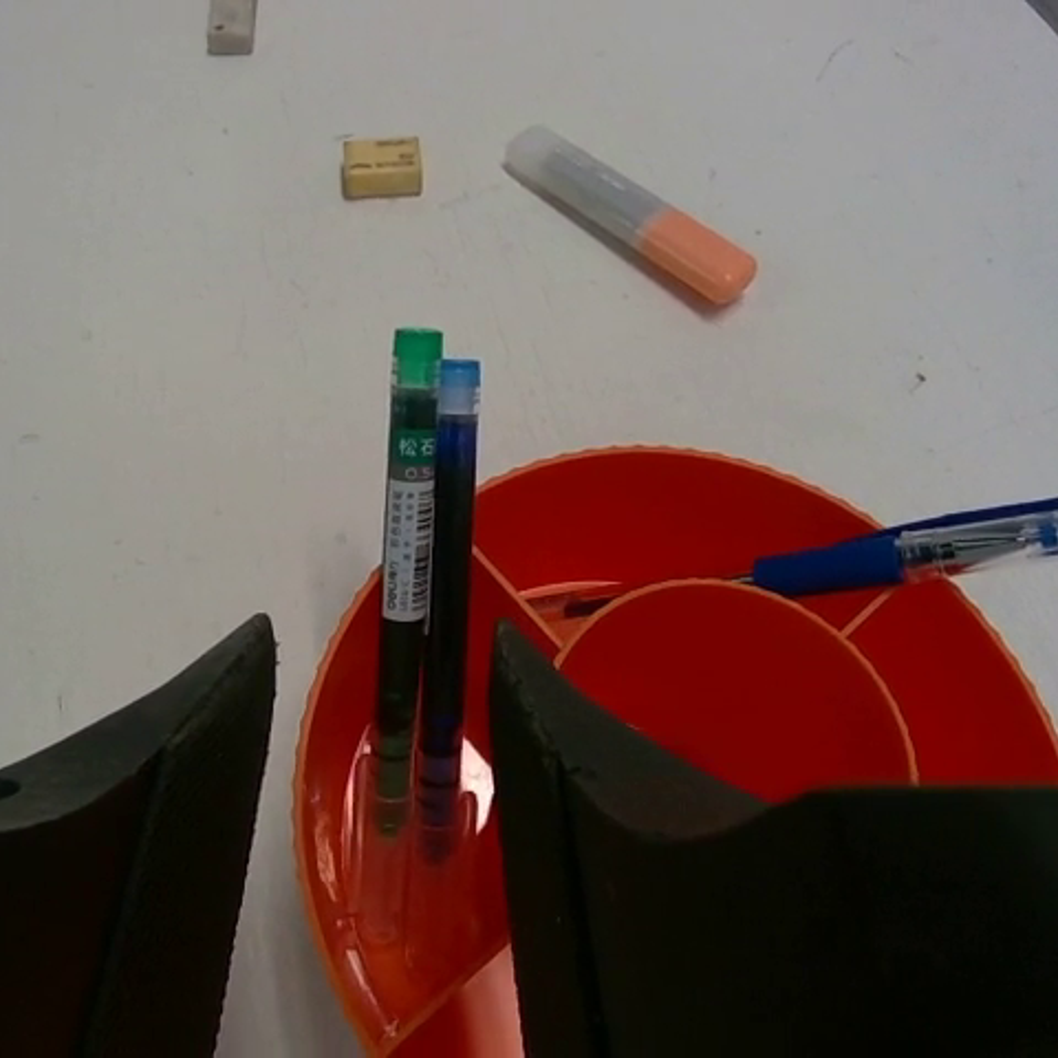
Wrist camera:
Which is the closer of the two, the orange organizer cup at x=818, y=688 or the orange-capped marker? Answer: the orange organizer cup
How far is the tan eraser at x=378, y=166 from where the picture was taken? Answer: 35.8 centimetres
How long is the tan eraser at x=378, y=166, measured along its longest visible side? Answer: 3.3 centimetres
